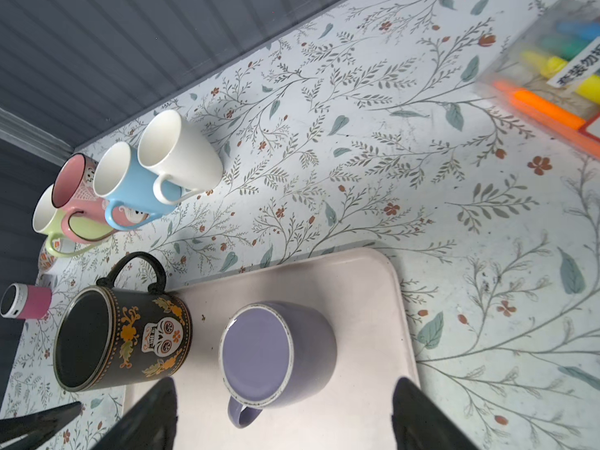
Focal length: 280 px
(1) Determine how far the end effector tips are from the pink mug @ (76, 198). Use m. Use a full sentence.
Solution: Measured at the fingertips, my distance to the pink mug @ (76, 198) is 0.445 metres.
(2) What's the spacing between the jaw tips and the purple mug @ (278, 346), in m? Tell me briefly.
Solution: The purple mug @ (278, 346) sits 0.128 metres from the gripper's fingertips.
(3) Looking at the gripper, is the white mug @ (177, 152) off to its left or its right? Use a full sentence.
Solution: With respect to the fingers, the white mug @ (177, 152) is located on the left.
(4) Give the up/down error between the gripper's forward axis and the white mug @ (177, 152), measured in the wrist camera view. Use m. Use a full sentence.
Solution: Aligning the fingers with the white mug @ (177, 152), as seen in the wrist camera, takes a vertical move of 0.016 metres up.
(5) In the approach direction, what's the distance between the fingertips and the white mug @ (177, 152), in m? Use a full sentence.
Solution: In the gripper's forward direction, the gap from the tips to the white mug @ (177, 152) measures 0.296 metres.
(6) fingers to the dark mug @ (125, 332) how far
Use m. Tell me briefly.
Solution: Distance from the fingertips to the dark mug @ (125, 332): 0.260 metres.
